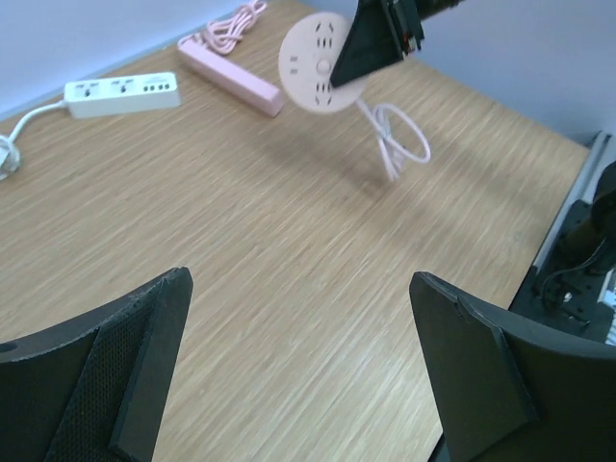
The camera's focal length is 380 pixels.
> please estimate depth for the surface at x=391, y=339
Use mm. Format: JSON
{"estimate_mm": 416}
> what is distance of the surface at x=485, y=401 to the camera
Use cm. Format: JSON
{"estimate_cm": 9.1}
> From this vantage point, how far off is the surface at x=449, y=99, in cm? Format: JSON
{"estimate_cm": 67.9}
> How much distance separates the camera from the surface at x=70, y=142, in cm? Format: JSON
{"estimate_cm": 52.7}
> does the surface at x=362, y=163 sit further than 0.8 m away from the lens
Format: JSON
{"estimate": false}
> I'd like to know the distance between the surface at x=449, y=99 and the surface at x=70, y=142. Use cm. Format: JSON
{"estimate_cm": 62.0}
